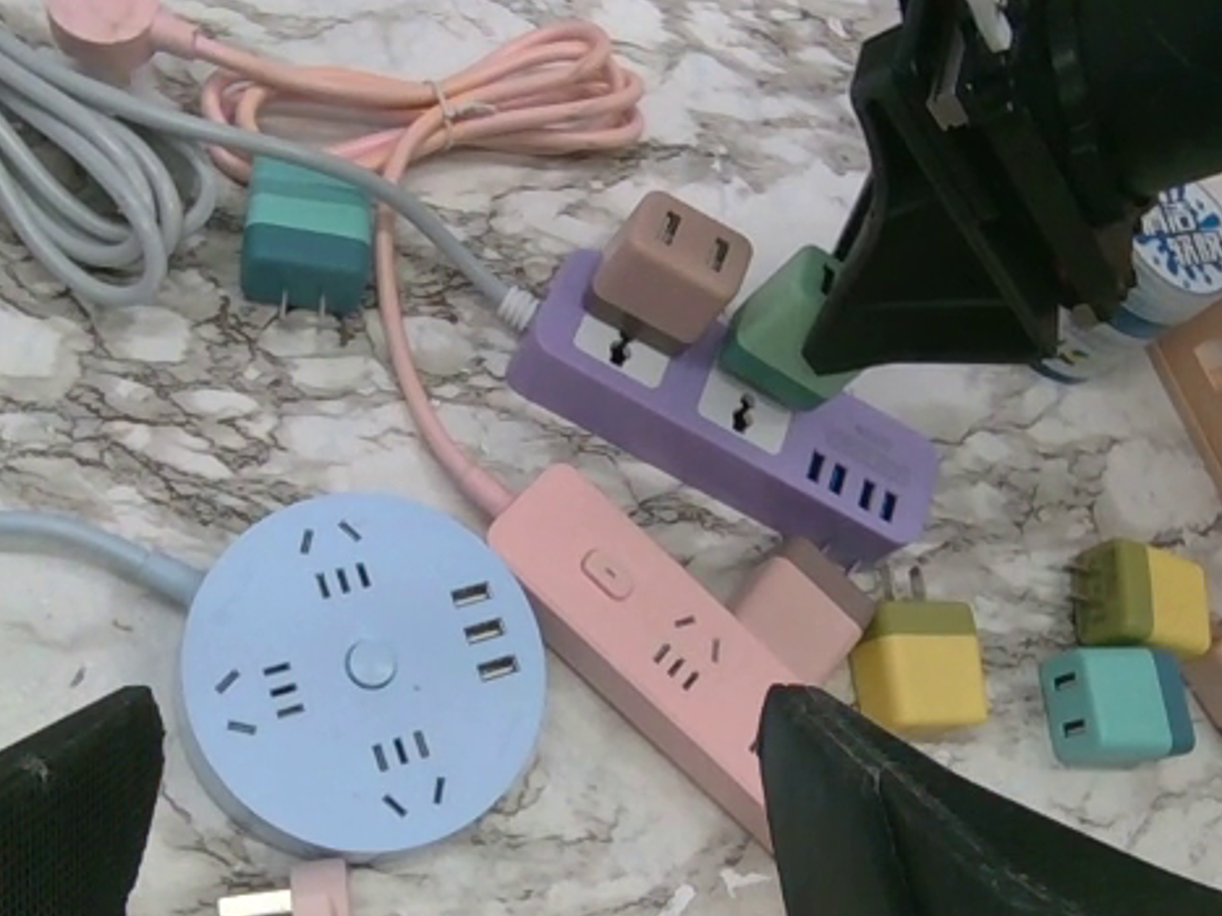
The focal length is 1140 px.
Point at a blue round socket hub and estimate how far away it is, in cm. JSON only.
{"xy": [362, 645], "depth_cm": 33.1}
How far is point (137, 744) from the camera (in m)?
0.138
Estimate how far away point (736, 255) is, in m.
0.362
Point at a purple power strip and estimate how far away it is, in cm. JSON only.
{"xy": [825, 469], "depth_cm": 40.5}
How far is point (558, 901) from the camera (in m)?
0.356
